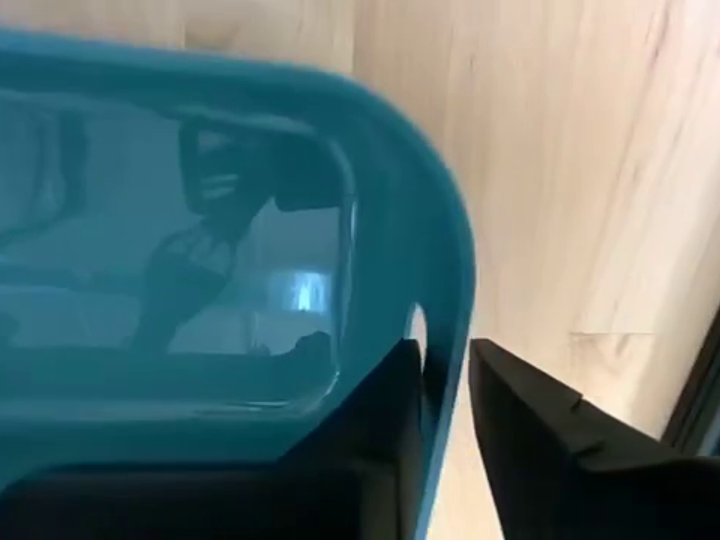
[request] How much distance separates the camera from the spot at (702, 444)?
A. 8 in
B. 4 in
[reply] A
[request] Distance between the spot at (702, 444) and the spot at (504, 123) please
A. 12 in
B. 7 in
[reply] B
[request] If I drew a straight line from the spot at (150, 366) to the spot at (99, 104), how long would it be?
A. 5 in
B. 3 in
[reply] B
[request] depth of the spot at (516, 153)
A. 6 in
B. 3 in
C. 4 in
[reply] A
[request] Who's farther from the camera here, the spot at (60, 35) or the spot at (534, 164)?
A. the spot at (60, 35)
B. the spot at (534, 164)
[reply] B
